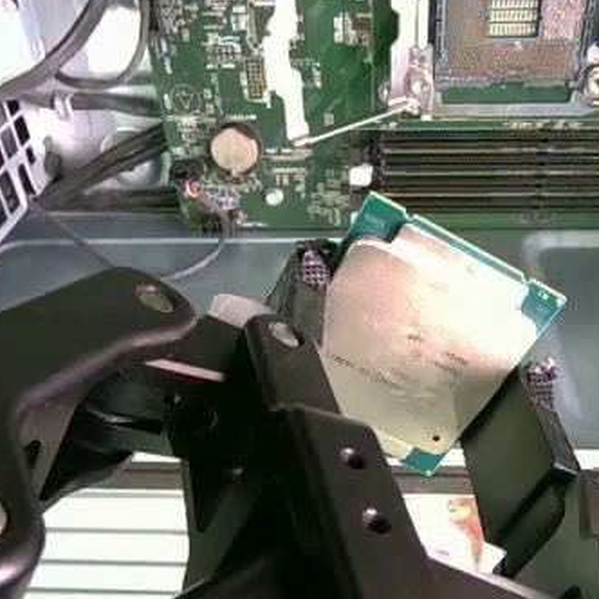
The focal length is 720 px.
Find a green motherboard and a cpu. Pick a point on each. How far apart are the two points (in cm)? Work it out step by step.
Green motherboard: pixel (329, 42), depth ≈ 27.9 cm
Cpu: pixel (433, 336), depth ≈ 14.9 cm
Difference in the image plane ≈ 12.6 cm
Depth difference = 27.9 - 14.9 = 13.0 cm
Total distance = √(difference in the image plane² + depth difference²) = √(12.6² + 13.0²) = 18.1 cm
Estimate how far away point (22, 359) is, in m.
0.085
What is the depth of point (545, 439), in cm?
13.7
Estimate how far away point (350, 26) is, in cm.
27.5
